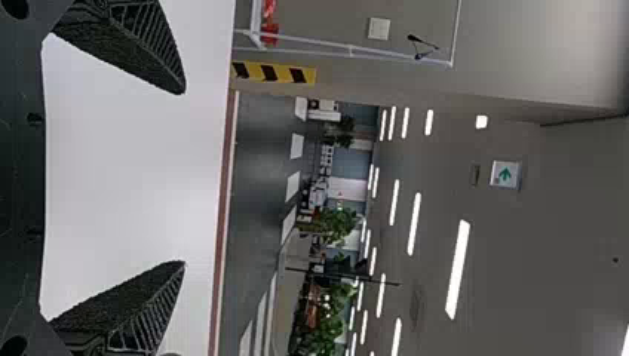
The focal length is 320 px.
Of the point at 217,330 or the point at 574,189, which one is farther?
the point at 217,330

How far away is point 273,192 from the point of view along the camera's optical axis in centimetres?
539.7

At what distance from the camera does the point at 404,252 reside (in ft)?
22.936

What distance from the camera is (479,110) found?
2453 millimetres

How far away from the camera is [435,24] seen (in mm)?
1950

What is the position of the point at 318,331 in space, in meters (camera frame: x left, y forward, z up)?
(-0.110, 10.010, -4.847)

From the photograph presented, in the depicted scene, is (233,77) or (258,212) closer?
(233,77)

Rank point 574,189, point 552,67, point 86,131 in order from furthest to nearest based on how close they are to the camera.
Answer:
point 574,189, point 552,67, point 86,131

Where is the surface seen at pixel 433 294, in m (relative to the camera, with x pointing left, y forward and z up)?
(-1.825, 4.894, -1.804)

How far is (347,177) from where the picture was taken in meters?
11.704

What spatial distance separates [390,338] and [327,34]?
6.996 meters

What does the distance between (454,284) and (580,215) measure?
2164mm

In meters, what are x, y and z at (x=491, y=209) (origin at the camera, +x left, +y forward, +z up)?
(-1.888, 3.407, -0.354)

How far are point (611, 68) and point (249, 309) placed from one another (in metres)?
4.644

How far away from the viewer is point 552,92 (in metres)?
1.922

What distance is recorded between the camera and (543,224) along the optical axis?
254.8cm

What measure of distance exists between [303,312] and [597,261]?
9.912 metres

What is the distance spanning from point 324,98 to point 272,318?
5.310 m

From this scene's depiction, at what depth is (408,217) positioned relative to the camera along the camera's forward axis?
275.13 inches

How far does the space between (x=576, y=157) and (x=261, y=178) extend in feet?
11.351

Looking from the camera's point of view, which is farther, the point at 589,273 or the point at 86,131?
the point at 589,273

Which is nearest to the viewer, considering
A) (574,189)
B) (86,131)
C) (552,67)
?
(86,131)

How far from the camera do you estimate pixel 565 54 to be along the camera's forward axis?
6.227 ft
